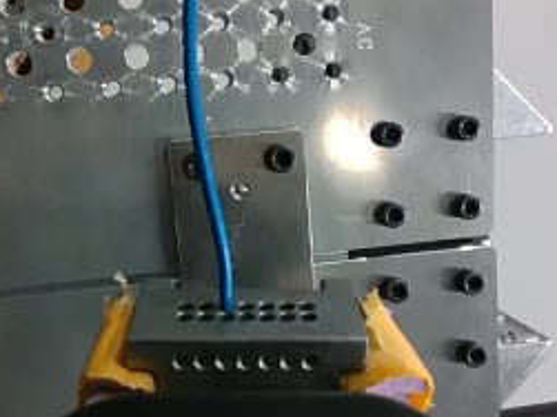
### the depth at the spot at x=29, y=69, in cm?
23.0 cm.

### the depth at the small metal plate at x=267, y=218, in cm?
24.5 cm.

### the depth at the spot at x=311, y=45, in cm?
24.7 cm.

### the depth at the spot at x=529, y=238, in cm?
30.8 cm.

### the depth at the spot at x=147, y=280, in cm?
24.4 cm.

### the depth at the spot at x=18, y=167, in cm?
23.1 cm.

### What distance is the spot at x=209, y=136 from the camera at, in cm?
24.2 cm.

